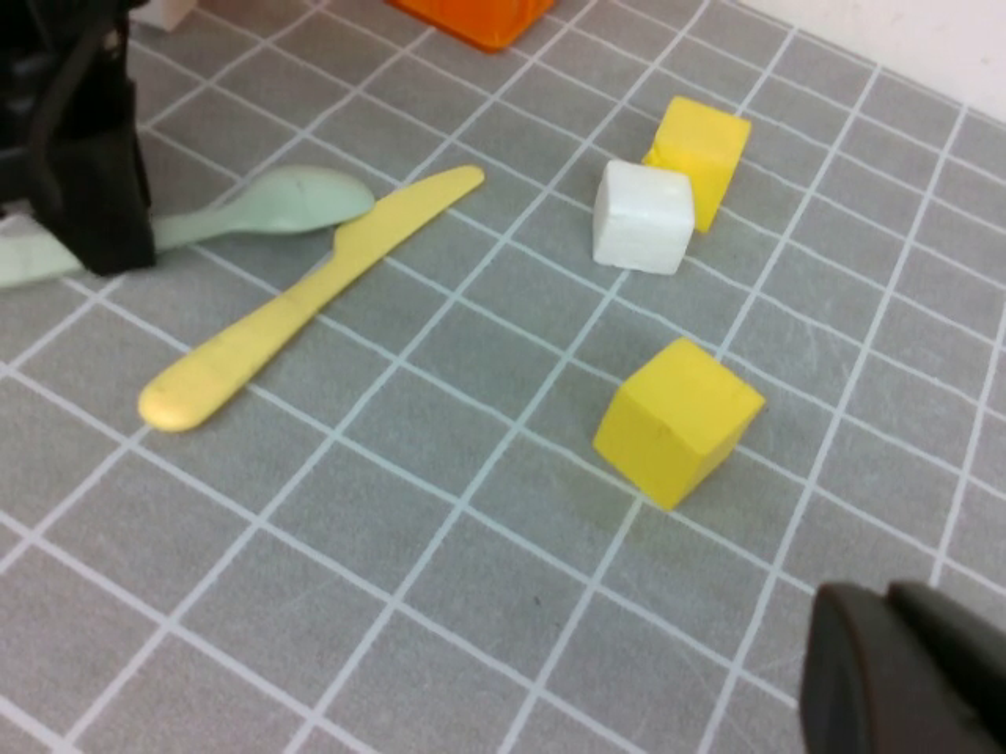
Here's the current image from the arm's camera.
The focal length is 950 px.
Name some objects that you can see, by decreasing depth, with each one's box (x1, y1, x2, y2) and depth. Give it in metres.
1. yellow cube: [643, 97, 751, 232]; 0.389 m
2. pale green spoon: [0, 167, 374, 289]; 0.371 m
3. white cube: [594, 160, 695, 275]; 0.367 m
4. yellow plastic knife: [138, 167, 484, 432]; 0.305 m
5. yellow cube: [594, 338, 766, 509]; 0.300 m

